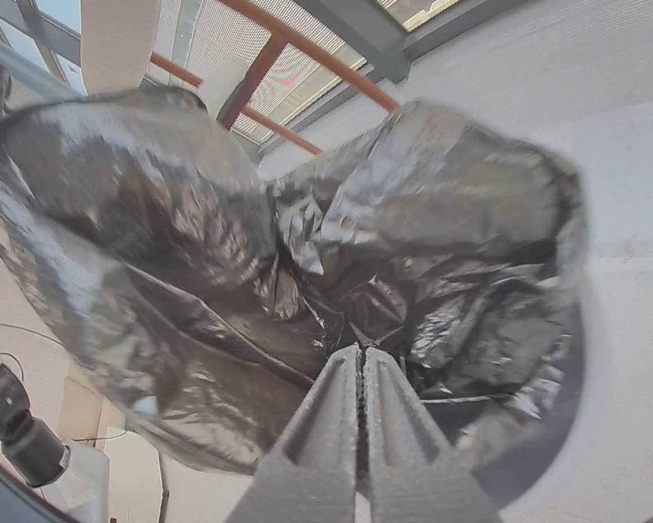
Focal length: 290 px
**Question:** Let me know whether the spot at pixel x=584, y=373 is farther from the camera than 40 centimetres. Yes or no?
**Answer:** no

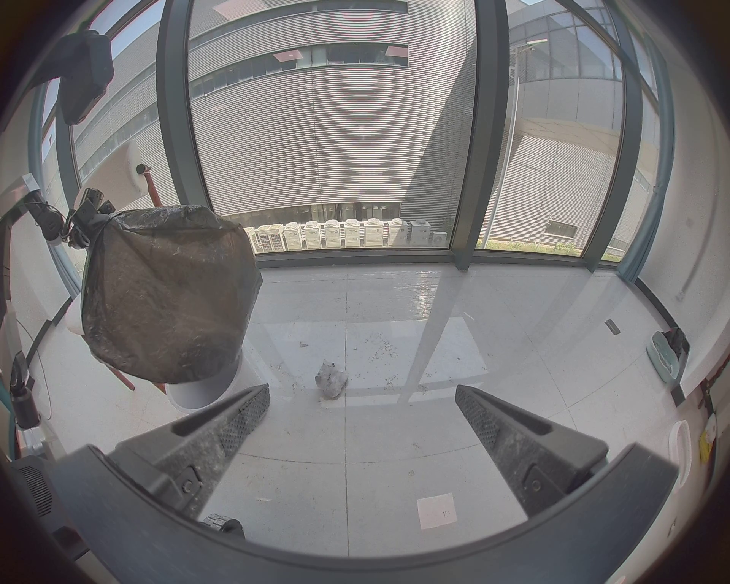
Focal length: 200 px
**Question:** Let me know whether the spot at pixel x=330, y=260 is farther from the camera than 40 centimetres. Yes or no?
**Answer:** yes

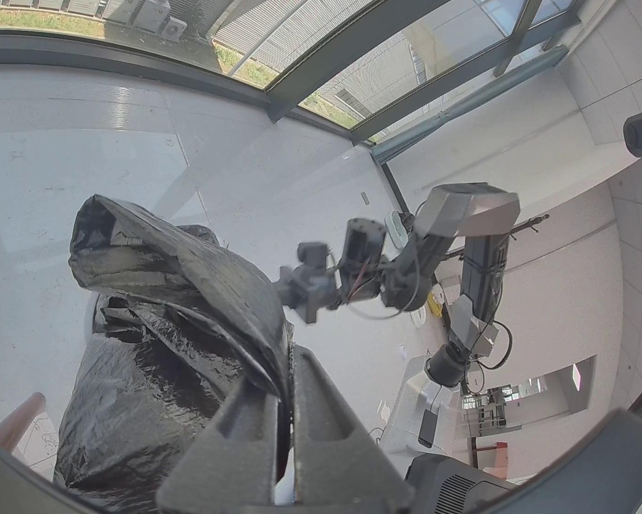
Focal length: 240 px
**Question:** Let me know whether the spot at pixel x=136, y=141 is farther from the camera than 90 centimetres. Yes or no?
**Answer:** no

